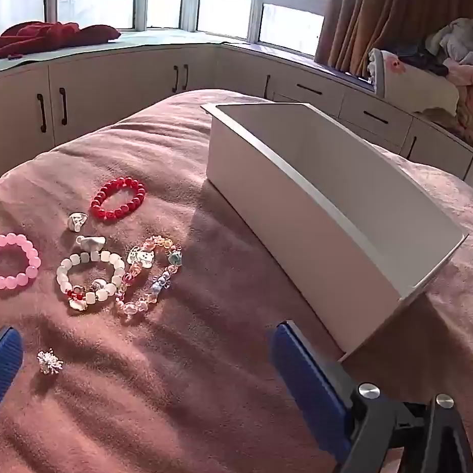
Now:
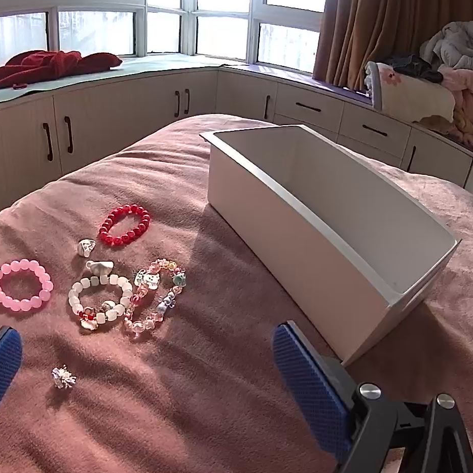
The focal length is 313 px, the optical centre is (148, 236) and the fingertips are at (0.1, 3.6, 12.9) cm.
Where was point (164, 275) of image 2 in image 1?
[159, 253]
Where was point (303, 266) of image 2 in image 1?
[308, 250]
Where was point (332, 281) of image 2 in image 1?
[339, 268]
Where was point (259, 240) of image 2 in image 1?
[260, 219]
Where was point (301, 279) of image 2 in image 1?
[305, 264]
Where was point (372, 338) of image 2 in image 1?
[377, 331]
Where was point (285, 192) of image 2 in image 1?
[291, 170]
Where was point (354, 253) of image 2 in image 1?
[364, 239]
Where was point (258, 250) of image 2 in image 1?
[259, 230]
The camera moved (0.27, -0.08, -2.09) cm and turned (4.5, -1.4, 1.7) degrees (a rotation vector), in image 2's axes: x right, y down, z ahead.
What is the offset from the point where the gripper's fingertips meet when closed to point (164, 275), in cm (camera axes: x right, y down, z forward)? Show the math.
In image 1: (159, 253)
Lens distortion: small
Corrected for the turn = (159, 253) rotated by (-4.5, 1.4, -1.7) degrees = (168, 277)
Shift in x = 168 - 164 = 4 px, too small to triangulate
Estimated depth ≈ 32.8 cm
Right of the camera = (x - centre x) × depth / focal length = (164 - 148) × 32.8 / 313 = 1.7 cm
Down from the camera = (y - centre y) × depth / focal length = (275 - 236) × 32.8 / 313 = 4.1 cm
Offset = (right, down, depth) - fingertips = (1.7, 4.1, 32.8) - (0.1, 3.6, 12.9) = (1.6, 0.5, 19.9) cm
Is that point where the fingertips would close? no
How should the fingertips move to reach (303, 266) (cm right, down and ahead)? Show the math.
In image 1: (308, 250)
Lens distortion: large, but it mostly cancels out here
Corrected for the turn = (308, 250) rotated by (-4.5, 1.4, -1.7) degrees = (320, 270)
Shift in x = 320 - 303 = 17 px
Pixels from centre = 320 - 148 = 172 px
Depth = (focal length × move right - pixels from centre × move ahead) / shift = (313 × 0.27 - 172 × (-2.09)) / 17 = (84.51 - (-359.48)) / 17 = 443.99 / 17 = 26.1 cm
Right of the camera ≈ 14.2 cm
Down from the camera ≈ 2.7 cm
Offset = (right, down, depth) - fingertips = (14.2, 2.7, 26.1) - (0.1, 3.6, 12.9) = (14.1, -0.9, 13.2) cm
Is that point where the fingertips would close? no
